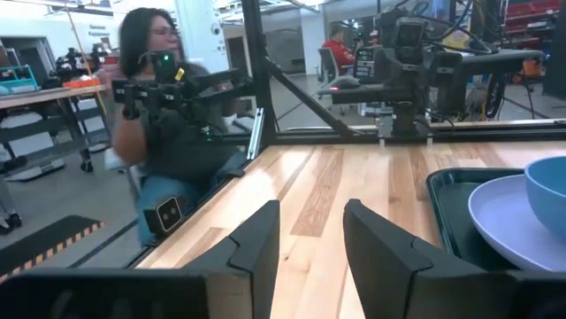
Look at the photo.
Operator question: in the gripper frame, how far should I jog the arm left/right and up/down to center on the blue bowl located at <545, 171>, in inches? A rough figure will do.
It's 12 in to the right and 3 in down.

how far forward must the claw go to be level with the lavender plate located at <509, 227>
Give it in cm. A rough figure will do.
Looks like 20 cm.

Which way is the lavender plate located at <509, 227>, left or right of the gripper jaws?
right

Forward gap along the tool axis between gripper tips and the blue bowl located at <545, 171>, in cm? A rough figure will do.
Approx. 22 cm.

